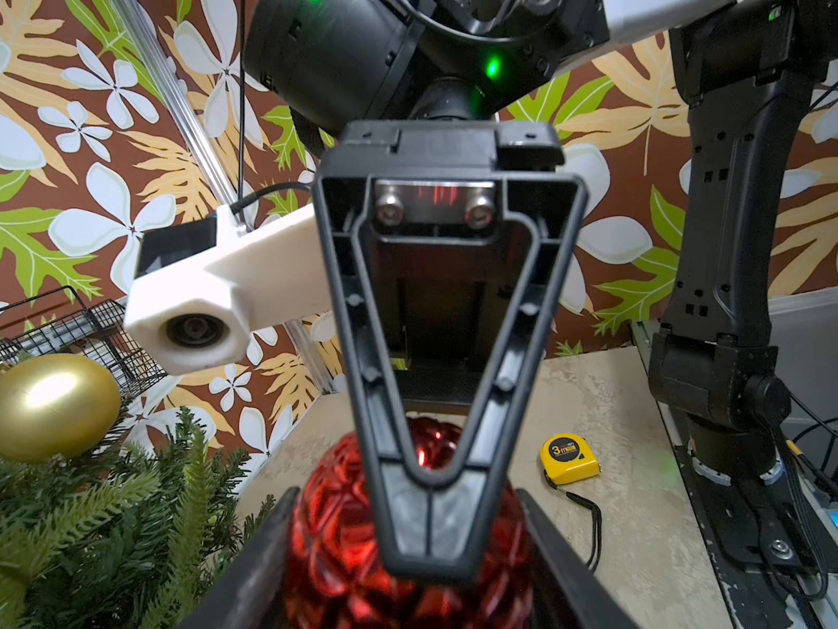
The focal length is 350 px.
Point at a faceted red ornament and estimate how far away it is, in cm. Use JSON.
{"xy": [340, 590], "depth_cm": 5.9}
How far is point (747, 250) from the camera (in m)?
0.27
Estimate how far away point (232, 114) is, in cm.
74.4
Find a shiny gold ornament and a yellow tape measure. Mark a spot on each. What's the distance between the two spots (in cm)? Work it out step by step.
Shiny gold ornament: pixel (50, 404), depth ≈ 18.7 cm
Yellow tape measure: pixel (571, 464), depth ≈ 40.5 cm
Gap across the image ≈ 39.7 cm
Depth gap = 40.5 - 18.7 = 21.8 cm
Total distance = √(gap across the image² + depth gap²) = √(39.7² + 21.8²) = 45.3 cm
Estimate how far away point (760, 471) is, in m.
0.32
